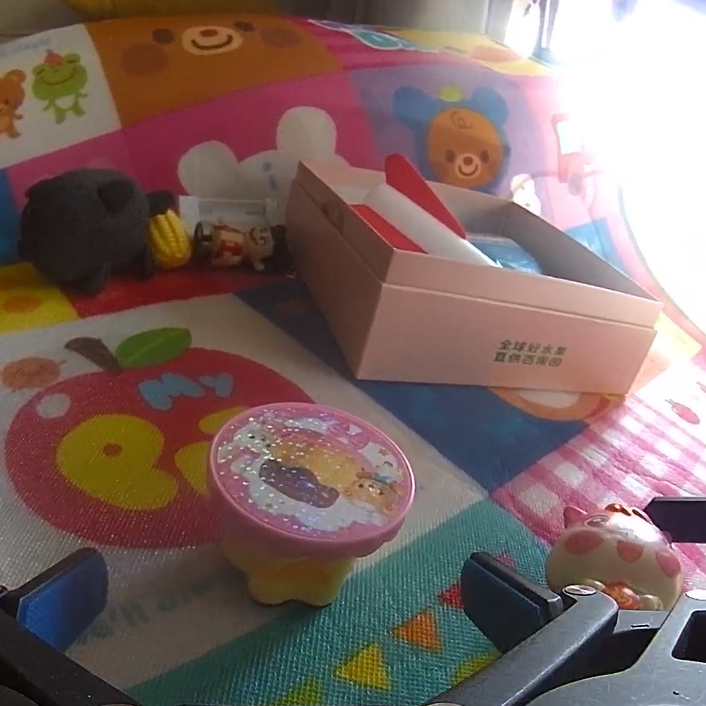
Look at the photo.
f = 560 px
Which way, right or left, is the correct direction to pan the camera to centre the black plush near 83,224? left
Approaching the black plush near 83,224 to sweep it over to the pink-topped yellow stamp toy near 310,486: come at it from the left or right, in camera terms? left
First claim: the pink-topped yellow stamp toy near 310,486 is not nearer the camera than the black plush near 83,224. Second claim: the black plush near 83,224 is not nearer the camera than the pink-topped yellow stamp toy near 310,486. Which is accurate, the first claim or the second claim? the second claim
